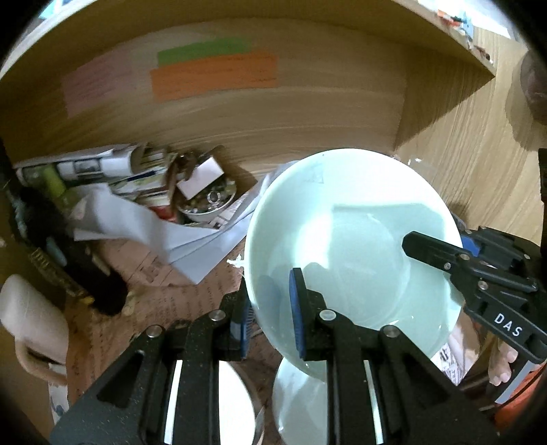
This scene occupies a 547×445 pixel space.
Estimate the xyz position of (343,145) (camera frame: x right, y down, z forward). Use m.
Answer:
(0.156, -0.165, 0.427)

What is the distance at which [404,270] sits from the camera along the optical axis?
5.41 inches

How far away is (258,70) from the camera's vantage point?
0.277m

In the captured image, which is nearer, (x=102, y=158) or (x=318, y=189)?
(x=318, y=189)

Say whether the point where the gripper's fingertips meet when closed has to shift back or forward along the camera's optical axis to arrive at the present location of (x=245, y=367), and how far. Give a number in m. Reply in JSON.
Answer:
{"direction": "forward", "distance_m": 0.058}

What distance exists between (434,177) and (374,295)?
1.264ft

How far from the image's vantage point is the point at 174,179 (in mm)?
296

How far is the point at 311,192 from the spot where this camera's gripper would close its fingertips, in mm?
61

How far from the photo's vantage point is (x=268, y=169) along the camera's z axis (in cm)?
42.0

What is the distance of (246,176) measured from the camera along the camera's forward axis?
1.349 feet

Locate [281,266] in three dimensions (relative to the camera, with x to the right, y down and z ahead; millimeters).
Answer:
(6, 30, 136)

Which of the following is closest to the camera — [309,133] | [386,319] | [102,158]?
[386,319]

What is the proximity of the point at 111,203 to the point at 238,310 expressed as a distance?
24.0 centimetres

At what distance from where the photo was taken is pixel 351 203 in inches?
6.02

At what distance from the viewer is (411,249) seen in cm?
12.1

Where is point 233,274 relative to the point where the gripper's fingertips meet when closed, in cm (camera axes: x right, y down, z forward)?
(-5.5, 4.0, 15.0)

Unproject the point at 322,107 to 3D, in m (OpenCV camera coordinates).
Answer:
(0.094, -0.215, 0.354)

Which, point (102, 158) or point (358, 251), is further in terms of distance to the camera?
point (102, 158)

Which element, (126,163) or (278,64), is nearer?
(126,163)

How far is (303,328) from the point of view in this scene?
0.240 ft

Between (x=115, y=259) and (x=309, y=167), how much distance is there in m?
0.273

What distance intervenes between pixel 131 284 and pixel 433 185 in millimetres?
599

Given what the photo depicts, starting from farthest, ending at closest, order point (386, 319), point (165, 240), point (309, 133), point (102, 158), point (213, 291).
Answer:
point (309, 133) → point (165, 240) → point (213, 291) → point (102, 158) → point (386, 319)

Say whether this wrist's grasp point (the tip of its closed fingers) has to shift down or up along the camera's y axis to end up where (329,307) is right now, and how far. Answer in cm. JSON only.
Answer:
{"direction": "down", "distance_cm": 2.5}

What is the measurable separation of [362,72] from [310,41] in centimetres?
12.6

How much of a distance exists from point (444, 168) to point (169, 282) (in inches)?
21.22

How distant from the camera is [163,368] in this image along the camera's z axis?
0.172 ft
